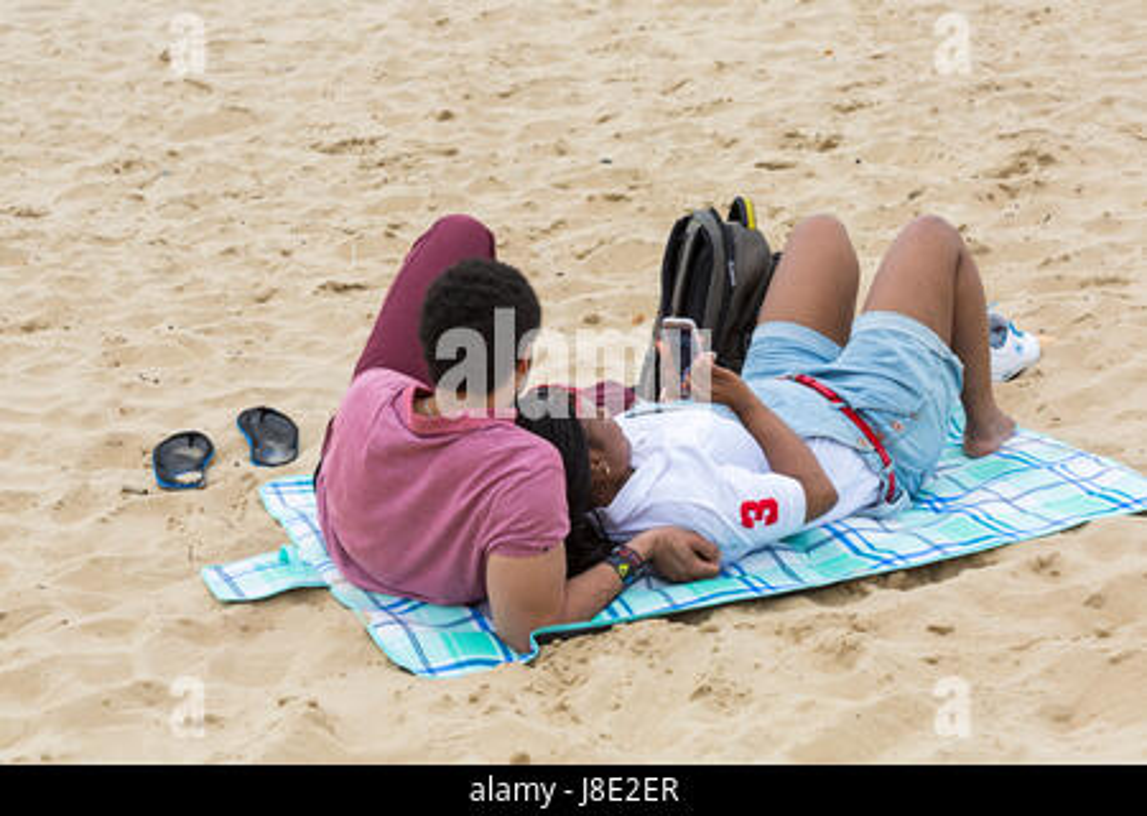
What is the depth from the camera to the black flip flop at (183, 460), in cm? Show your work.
Opposite edges: (151, 454), (214, 454)
Real span parallel to the image plane: about 19.8 cm
Apparent span = 214 - 151 = 63 px
Focal length: about 2560 px
Distance = focal length * real span / apparent span = 2560 * 19.8 / 63 = 804.6 cm
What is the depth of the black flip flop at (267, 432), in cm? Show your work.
Opposite edges: (239, 430), (299, 430)
Real span parallel to the image plane: about 19.6 cm
Apparent span = 299 - 239 = 60 px
Distance = focal length * real span / apparent span = 2560 * 19.6 / 60 = 836.3 cm
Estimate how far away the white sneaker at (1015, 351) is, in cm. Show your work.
Opposite edges: (996, 312), (996, 381)
Real span parallel to the image plane: about 22.2 cm
Apparent span = 381 - 312 = 69 px
Distance = focal length * real span / apparent span = 2560 * 22.2 / 69 = 823.7 cm
